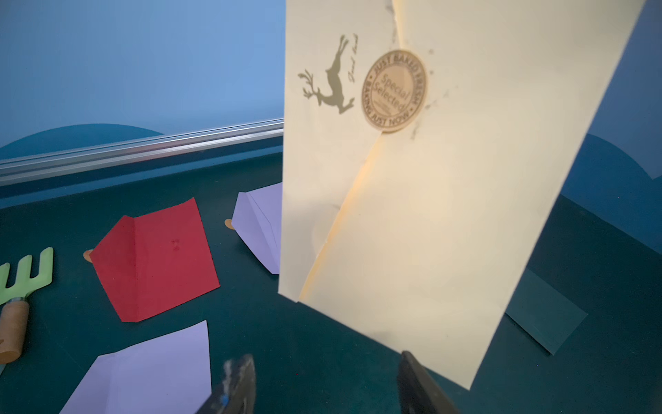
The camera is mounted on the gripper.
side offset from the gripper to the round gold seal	right by 0.027 meters
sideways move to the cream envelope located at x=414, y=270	right by 0.043 meters
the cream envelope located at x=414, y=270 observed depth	0.113 meters
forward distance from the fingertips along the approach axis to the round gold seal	0.043 meters
